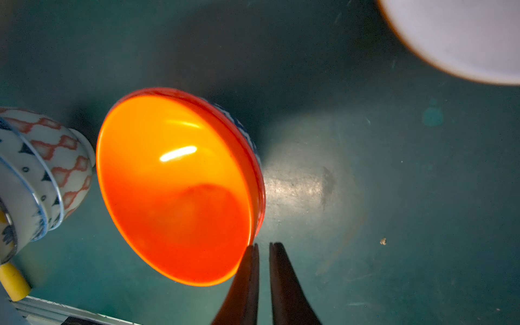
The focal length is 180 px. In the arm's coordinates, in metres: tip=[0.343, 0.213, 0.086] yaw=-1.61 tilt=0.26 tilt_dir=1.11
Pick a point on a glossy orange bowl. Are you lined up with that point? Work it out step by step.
Glossy orange bowl: pixel (179, 173)
Where the gripper would land: (285, 185)
Gap right in the image ≈ -0.077 m
Gap up in the image ≈ 0.020 m
Image right, in the arm's axes = (cos(yaw), sin(yaw)) = (cos(-1.61), sin(-1.61)) = (-0.039, -0.999)
Image up, in the arm's axes = (-sin(yaw), cos(yaw)) = (0.999, -0.039)
Move = gap right · image right + gap up · image up = -0.077 · (-0.039, -0.999) + 0.020 · (0.999, -0.039) = (0.023, 0.076) m
Goal = tip + move = (0.343, 0.213) + (0.023, 0.076) = (0.366, 0.289) m
Distance to move = √(0.023² + 0.076²) = 0.079 m
Lined up (within 0.02 m)? 0.079 ≥ 0.02, so no
